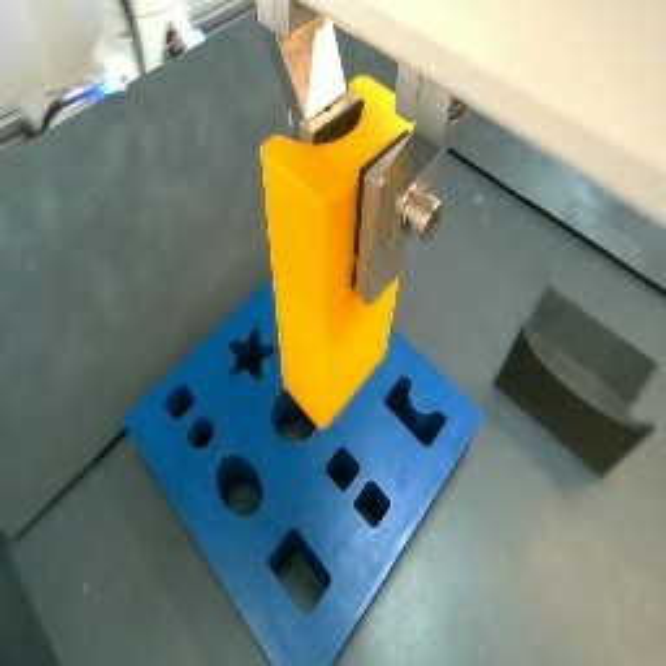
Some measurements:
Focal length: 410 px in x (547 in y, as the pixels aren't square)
How far does the spot at (425, 550) sit from the spot at (63, 381) (cm)?
34.8
Find the blue board. Give the pixel, then the depth in cm. Not visible? Then just say "NOT_FOUND".
(261, 547), 31.2 centimeters
If I'm looking through this camera, how far away is the spot at (630, 435) (cm)?
34.7
